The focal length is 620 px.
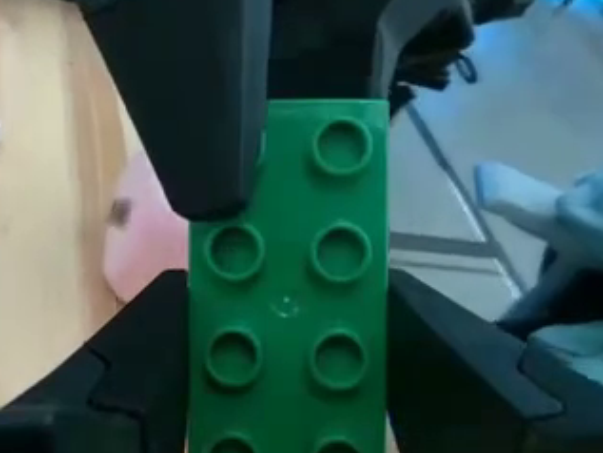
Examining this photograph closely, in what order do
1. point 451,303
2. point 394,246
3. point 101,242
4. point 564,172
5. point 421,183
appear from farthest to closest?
point 564,172 > point 421,183 > point 394,246 > point 101,242 > point 451,303

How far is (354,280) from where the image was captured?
9.9cm

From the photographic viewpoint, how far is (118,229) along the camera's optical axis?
0.332 meters

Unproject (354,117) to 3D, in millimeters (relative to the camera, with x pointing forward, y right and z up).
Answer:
(99, 8, 17)

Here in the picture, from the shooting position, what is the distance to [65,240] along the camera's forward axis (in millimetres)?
359

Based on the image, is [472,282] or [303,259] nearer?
[303,259]

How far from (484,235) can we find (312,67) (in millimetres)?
2232

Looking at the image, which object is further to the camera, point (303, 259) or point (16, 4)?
point (16, 4)

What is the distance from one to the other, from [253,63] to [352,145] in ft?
0.071

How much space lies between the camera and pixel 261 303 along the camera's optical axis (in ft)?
0.320

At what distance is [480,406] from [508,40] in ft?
13.841

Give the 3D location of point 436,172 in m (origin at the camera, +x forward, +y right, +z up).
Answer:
(2.415, 0.511, 0.210)

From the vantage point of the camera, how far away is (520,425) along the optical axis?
0.210 ft

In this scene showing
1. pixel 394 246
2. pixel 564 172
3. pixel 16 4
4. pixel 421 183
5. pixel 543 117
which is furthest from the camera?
pixel 543 117

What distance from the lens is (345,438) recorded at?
0.315ft

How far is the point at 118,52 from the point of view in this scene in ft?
0.300

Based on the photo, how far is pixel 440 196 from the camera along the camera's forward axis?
2.305m

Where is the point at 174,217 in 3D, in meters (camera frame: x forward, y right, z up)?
(0.307, -0.065, 0.004)

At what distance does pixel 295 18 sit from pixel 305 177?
0.068 meters

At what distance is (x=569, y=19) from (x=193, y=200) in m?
5.566

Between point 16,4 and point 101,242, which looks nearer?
point 101,242

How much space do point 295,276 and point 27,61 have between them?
423mm

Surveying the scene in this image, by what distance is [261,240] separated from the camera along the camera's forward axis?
96 millimetres
